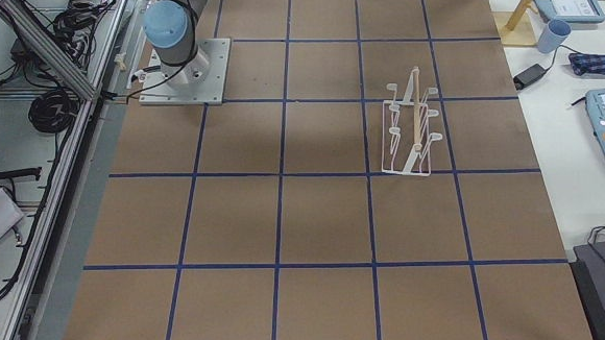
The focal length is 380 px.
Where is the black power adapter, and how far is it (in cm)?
(537, 71), 130.2 cm
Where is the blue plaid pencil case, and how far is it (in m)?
(581, 63), 1.304 m
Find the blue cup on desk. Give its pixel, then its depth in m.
(556, 30), 1.310 m
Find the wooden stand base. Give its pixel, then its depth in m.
(517, 26), 1.396 m
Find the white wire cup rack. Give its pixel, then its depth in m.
(404, 139), 1.110 m
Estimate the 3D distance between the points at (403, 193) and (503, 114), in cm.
40.6
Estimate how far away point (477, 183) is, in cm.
104.6
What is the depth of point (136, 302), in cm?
90.8
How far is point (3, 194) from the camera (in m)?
1.67
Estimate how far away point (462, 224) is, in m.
0.99
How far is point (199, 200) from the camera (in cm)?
102.7
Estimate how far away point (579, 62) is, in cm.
130.5
